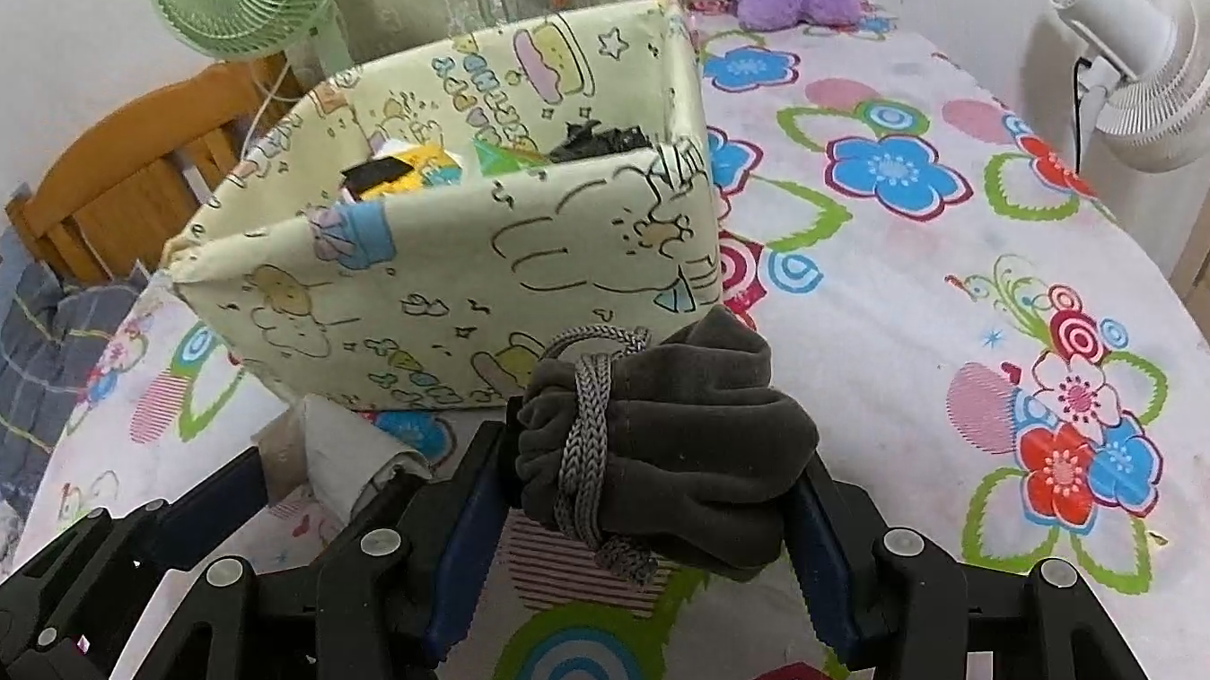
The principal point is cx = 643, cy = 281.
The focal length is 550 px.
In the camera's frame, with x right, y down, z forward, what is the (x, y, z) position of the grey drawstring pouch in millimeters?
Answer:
(6, 27, 96)
